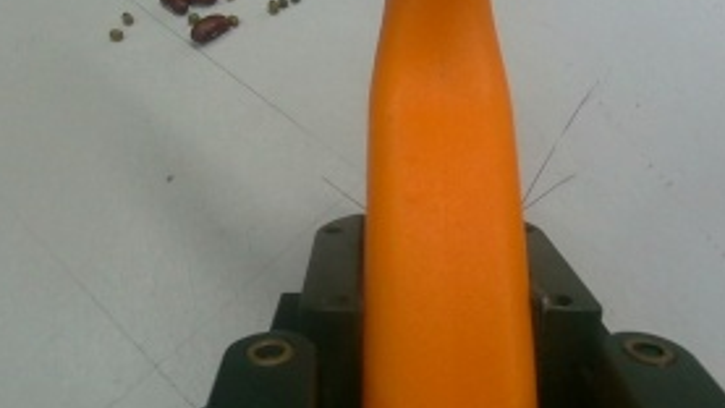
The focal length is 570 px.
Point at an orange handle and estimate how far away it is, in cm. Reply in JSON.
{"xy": [448, 367], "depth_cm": 7.3}
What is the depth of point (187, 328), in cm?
17.4
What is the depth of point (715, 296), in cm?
18.4
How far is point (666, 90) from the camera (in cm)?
22.6
